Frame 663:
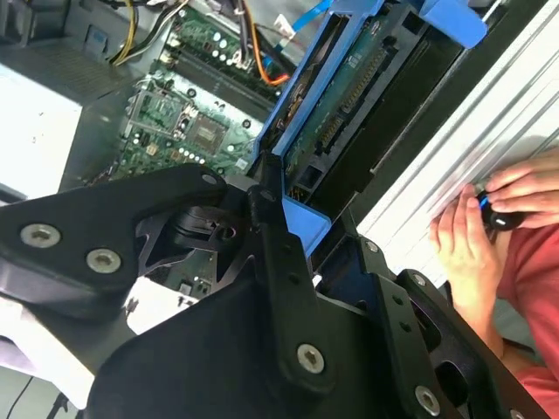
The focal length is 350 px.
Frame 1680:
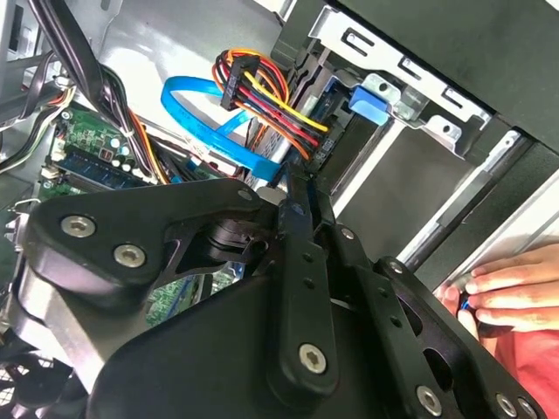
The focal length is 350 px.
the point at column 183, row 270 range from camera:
0.101 m.
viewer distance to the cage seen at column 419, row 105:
0.149 m.
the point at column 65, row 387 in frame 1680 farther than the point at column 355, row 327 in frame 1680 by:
0.233 m.
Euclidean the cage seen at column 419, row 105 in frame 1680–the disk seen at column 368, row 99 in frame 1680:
0.024 m.
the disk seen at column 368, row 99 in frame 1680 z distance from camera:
0.144 m.
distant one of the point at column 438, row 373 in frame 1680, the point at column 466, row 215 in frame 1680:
The point at column 466, row 215 in frame 1680.
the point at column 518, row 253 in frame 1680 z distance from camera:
0.394 m.
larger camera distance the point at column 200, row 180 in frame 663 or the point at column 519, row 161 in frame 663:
The point at column 519, row 161 in frame 663.
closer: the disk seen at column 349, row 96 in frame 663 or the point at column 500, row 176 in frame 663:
The disk seen at column 349, row 96 in frame 663.
